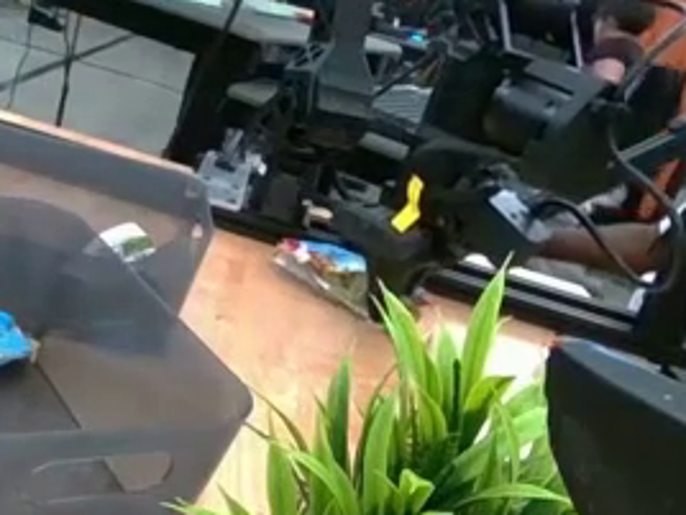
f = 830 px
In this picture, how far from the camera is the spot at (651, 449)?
93 mm

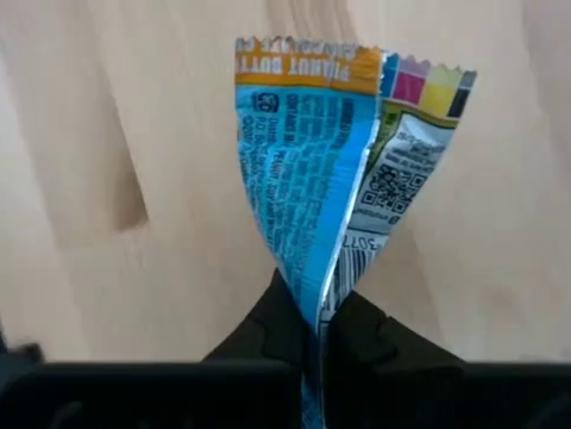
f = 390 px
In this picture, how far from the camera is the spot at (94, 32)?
153 mm

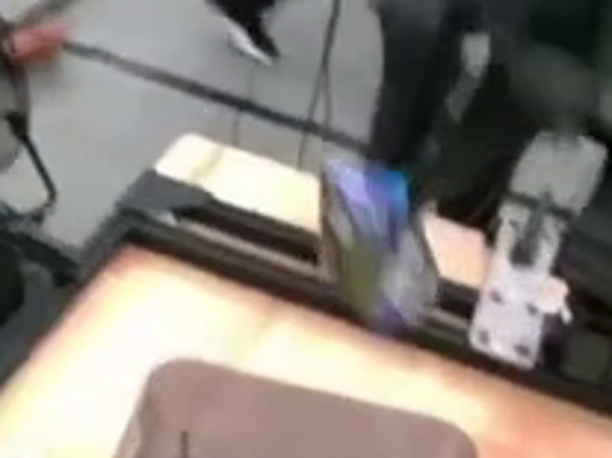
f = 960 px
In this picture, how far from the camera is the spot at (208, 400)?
574 mm

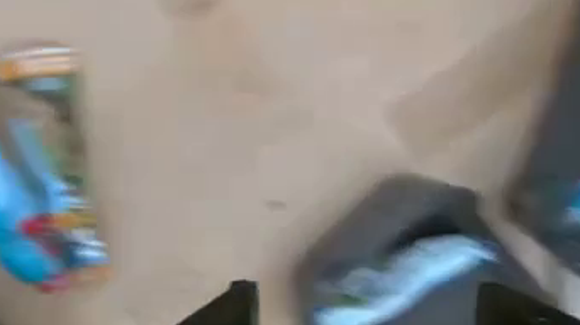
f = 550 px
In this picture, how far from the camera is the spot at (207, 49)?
335 mm

